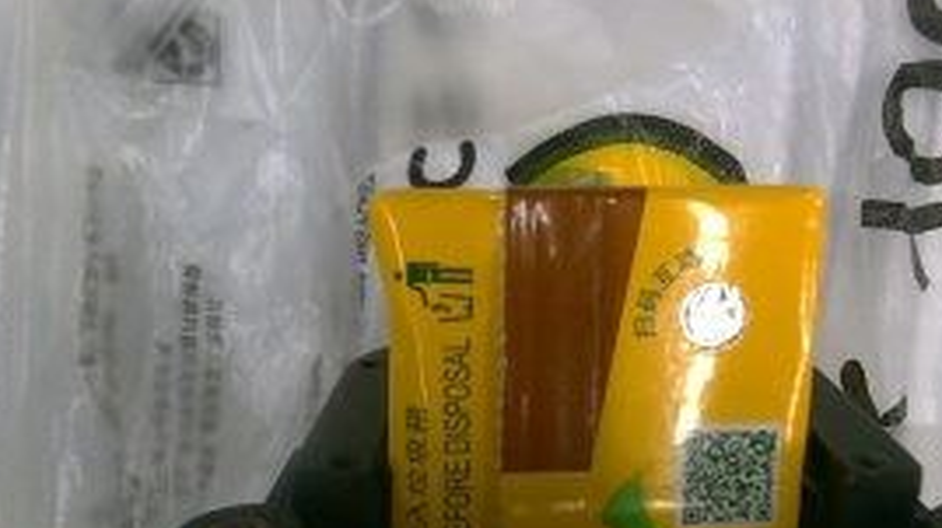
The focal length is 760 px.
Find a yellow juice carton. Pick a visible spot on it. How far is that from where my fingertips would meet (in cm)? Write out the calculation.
Where the fingertips would meet: at (590, 424), depth ≈ 11.2 cm
Yellow juice carton: at (604, 487), depth ≈ 7.3 cm
Forward = object depth - fingertip depth = 7.3 - 11.2 = -3.9 cm
Right of the fingertips ≈ -0.2 cm
Down from the fingertips ≈ 0.4 cm
Distance = √(forward² + right² + down²) = √((-3.9)² + (-0.2)² + 0.4²) = 3.9 cm
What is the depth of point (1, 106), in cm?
15.1
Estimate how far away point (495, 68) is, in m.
0.162
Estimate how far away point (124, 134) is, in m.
0.160
